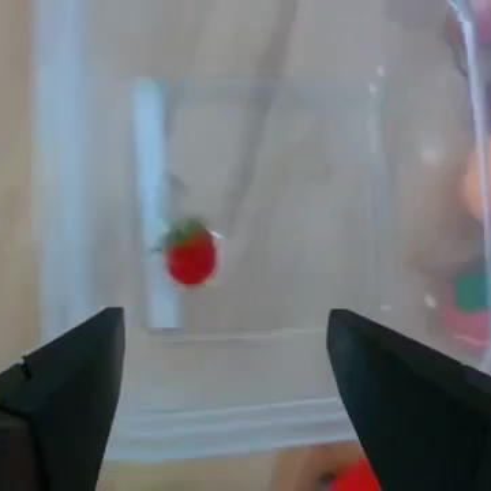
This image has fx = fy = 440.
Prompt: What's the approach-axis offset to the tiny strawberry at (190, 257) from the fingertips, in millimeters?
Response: That'd be 76 millimeters.

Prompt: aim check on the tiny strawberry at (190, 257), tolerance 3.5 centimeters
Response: yes

